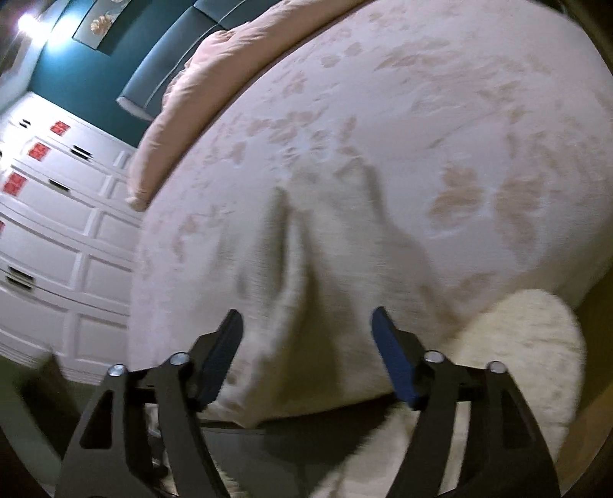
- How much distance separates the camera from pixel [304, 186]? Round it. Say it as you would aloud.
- twenty-nine centimetres
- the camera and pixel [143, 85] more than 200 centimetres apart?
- no
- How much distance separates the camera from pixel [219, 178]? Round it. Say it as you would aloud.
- forty-seven centimetres
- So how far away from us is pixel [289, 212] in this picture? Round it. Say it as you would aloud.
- twenty-nine centimetres
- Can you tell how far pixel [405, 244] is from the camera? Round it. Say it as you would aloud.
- nineteen centimetres
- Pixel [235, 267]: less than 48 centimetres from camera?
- yes
